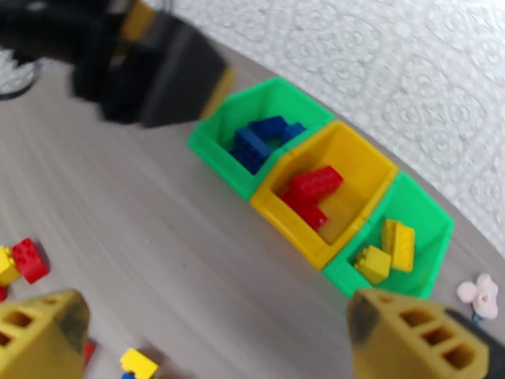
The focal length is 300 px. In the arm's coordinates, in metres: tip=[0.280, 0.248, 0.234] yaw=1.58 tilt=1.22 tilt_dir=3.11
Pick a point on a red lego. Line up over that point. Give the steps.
Red lego: pixel (31, 265)
Going straight down, the gripper lands at: (201, 360)
Offset right in the picture: about -0.200 m
Offset up in the picture: about 0.076 m
Picture right, in the arm's axes = (cos(yaw), sin(yaw)) = (cos(1.58), sin(1.58)) = (-0.009, 1.000)
Picture up, in the arm's axes = (-sin(yaw), cos(yaw)) = (-1.000, -0.009)
Move = offset right * picture right + offset up * picture up = -0.200 * (-0.009, 1.000) + 0.076 * (-1.000, -0.009) = (-0.074, -0.201) m
New position = tip + move = (0.280, 0.248) + (-0.074, -0.201) = (0.206, 0.047) m
Length of the move = sqrt((-0.074)^2 + (-0.201)^2) = 0.214 m
Lined up before the move (within 0.02 m)? 0.214 >= 0.02, so no
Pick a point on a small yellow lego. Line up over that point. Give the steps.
Small yellow lego: pixel (373, 262)
Going straight down, the gripper lands at: (201, 360)
Offset right in the picture: about 0.202 m
Offset up in the picture: about 0.097 m
Picture right, in the arm's axes = (cos(yaw), sin(yaw)) = (cos(1.58), sin(1.58)) = (-0.009, 1.000)
Picture up, in the arm's axes = (-sin(yaw), cos(yaw)) = (-1.000, -0.009)
Move = offset right * picture right + offset up * picture up = 0.202 * (-0.009, 1.000) + 0.097 * (-1.000, -0.009) = (-0.099, 0.201) m
New position = tip + move = (0.280, 0.248) + (-0.099, 0.201) = (0.181, 0.449) m
Length of the move = sqrt((-0.099)^2 + 0.201^2) = 0.224 m
Lined up before the move (within 0.02 m)? 0.224 >= 0.02, so no
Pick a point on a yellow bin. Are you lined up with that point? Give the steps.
Yellow bin: pixel (337, 146)
Going straight down, the gripper lands at: (201, 360)
Offset right in the picture: about 0.192 m
Offset up in the picture: about 0.279 m
Picture right, in the arm's axes = (cos(yaw), sin(yaw)) = (cos(1.58), sin(1.58)) = (-0.009, 1.000)
Picture up, in the arm's axes = (-sin(yaw), cos(yaw)) = (-1.000, -0.009)
Move = offset right * picture right + offset up * picture up = 0.192 * (-0.009, 1.000) + 0.279 * (-1.000, -0.009) = (-0.281, 0.189) m
New position = tip + move = (0.280, 0.248) + (-0.281, 0.189) = (-0.001, 0.437) m
Length of the move = sqrt((-0.281)^2 + 0.189^2) = 0.339 m
Lined up (within 0.02 m)? 0.339 >= 0.02, so no
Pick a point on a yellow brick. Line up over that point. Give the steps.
Yellow brick: pixel (1, 271)
Going straight down, the gripper lands at: (201, 360)
Offset right in the picture: about -0.234 m
Offset up in the picture: about 0.055 m
Picture right, in the arm's axes = (cos(yaw), sin(yaw)) = (cos(1.58), sin(1.58)) = (-0.009, 1.000)
Picture up, in the arm's axes = (-sin(yaw), cos(yaw)) = (-1.000, -0.009)
Move = offset right * picture right + offset up * picture up = -0.234 * (-0.009, 1.000) + 0.055 * (-1.000, -0.009) = (-0.053, -0.234) m
New position = tip + move = (0.280, 0.248) + (-0.053, -0.234) = (0.227, 0.014) m
Length of the move = sqrt((-0.053)^2 + (-0.234)^2) = 0.240 m
Lined up before the move (within 0.02 m)? 0.240 >= 0.02, so no
